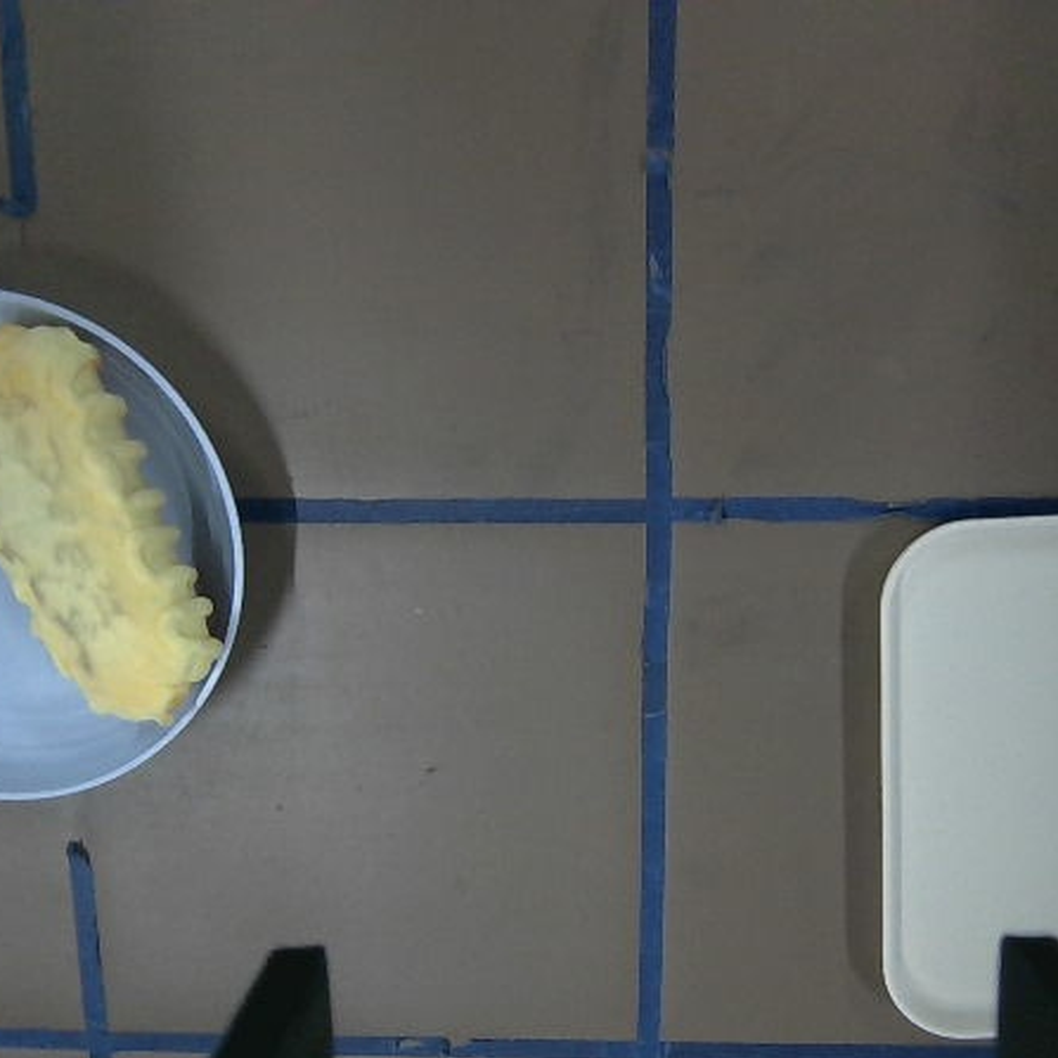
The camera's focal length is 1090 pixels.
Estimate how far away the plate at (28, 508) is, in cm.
43.7
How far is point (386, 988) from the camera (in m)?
0.481
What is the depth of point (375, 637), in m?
0.451
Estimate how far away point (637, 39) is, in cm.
40.3
